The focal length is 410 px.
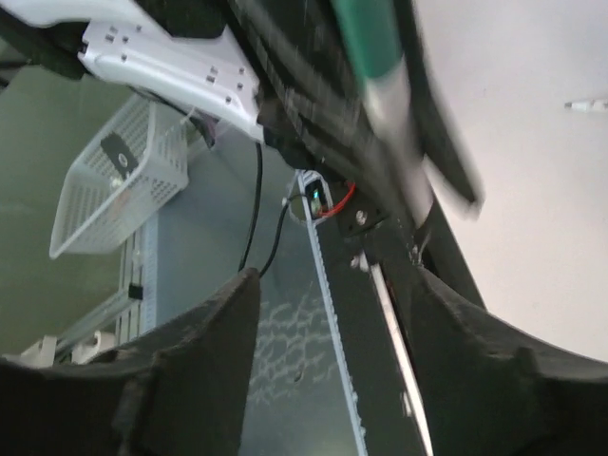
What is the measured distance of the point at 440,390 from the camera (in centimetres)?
10.2

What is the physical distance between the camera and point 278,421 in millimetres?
471

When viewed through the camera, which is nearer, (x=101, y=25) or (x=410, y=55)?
(x=410, y=55)

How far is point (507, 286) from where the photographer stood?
35.6 cm

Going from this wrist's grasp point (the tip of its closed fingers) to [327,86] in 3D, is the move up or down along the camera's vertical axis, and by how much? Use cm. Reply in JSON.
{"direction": "up", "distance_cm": 5.9}

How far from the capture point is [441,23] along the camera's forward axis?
0.52 metres

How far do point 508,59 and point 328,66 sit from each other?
1.335 feet

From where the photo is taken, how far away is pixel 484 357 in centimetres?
7.2

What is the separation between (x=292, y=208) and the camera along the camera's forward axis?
580 millimetres

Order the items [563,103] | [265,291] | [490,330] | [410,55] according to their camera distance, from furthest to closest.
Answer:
1. [265,291]
2. [563,103]
3. [410,55]
4. [490,330]

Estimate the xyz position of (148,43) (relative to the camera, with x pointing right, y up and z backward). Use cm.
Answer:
(-15.3, 18.3, -41.8)

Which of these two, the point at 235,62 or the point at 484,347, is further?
the point at 235,62

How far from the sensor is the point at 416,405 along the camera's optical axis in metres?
0.37

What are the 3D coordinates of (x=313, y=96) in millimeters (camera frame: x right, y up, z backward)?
(4, 43, -133)

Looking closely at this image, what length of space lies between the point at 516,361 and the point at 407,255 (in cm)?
37.5

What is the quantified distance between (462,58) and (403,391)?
0.39 metres

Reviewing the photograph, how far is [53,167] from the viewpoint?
1.06 m

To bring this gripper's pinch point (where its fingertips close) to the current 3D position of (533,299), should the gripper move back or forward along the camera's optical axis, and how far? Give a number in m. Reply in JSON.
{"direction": "forward", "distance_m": 0.189}

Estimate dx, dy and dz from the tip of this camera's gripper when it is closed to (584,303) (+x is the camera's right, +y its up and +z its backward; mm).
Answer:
(216, -44, -162)

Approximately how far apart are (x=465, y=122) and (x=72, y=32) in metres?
0.41

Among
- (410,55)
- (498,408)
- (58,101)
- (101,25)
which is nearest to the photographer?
(498,408)

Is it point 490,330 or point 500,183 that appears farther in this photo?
point 500,183

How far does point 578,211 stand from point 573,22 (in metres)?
0.21

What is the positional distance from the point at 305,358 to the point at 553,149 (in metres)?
0.34

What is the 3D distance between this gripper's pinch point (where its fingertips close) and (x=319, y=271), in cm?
35.9

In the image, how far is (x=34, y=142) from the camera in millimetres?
1043

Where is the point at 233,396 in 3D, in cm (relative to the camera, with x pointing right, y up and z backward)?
(-1.8, -4.4, -10.9)
